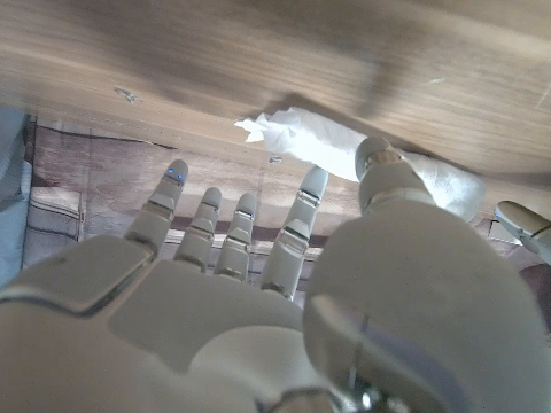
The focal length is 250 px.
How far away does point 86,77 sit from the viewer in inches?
6.66

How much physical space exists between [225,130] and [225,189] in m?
0.418

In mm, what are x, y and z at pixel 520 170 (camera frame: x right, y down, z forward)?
(161, -22, 191)

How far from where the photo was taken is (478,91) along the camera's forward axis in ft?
0.321

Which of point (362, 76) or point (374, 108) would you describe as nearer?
point (362, 76)

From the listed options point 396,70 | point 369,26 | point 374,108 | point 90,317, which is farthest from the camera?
point 374,108

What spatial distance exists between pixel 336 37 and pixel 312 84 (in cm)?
3.5

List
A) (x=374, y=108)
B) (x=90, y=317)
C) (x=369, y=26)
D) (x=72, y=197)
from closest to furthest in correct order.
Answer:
1. (x=90, y=317)
2. (x=369, y=26)
3. (x=374, y=108)
4. (x=72, y=197)

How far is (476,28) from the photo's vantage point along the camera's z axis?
0.069 metres

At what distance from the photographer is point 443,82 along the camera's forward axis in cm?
9.5

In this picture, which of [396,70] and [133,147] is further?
[133,147]

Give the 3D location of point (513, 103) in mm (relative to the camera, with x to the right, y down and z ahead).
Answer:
(84, -34, 103)

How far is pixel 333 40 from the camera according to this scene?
0.082 metres

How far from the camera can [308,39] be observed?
0.084 meters

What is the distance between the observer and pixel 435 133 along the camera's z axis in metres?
0.149

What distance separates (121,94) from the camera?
0.649ft

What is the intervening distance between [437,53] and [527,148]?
0.341 ft

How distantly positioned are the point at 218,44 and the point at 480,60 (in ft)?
0.270

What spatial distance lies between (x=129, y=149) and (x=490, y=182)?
0.711 metres

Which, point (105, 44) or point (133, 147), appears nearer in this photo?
point (105, 44)

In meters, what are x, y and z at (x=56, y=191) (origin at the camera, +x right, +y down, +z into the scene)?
(-0.587, -0.039, 0.620)

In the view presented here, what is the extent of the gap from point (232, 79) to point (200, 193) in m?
0.570

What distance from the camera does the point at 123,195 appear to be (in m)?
0.646
